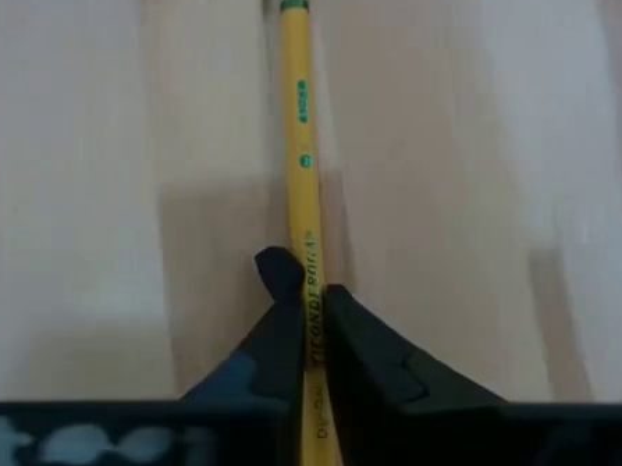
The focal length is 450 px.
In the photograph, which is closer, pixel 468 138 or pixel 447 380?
pixel 447 380

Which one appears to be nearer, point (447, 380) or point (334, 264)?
point (447, 380)

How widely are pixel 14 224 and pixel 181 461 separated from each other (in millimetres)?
66

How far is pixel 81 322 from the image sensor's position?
7.7cm

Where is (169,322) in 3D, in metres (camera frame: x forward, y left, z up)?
(0.079, 0.025, -0.016)

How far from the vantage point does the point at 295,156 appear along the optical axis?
0.278ft

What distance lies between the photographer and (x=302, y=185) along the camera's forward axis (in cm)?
8.5

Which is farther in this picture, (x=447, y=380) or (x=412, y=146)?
(x=412, y=146)

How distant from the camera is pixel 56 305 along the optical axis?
0.254 feet

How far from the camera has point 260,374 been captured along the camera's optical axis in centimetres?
6.5

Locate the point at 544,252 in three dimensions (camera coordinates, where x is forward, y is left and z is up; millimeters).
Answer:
(86, -43, -4)

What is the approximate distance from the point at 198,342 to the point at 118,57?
0.183ft

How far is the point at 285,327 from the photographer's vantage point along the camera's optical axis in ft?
0.252

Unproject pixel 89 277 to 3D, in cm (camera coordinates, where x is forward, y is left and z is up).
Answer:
(7.9, 4.0, -0.8)

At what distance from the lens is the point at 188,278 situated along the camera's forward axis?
81 mm

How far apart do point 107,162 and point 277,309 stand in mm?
42

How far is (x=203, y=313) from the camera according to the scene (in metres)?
0.081

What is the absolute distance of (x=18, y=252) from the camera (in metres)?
0.079
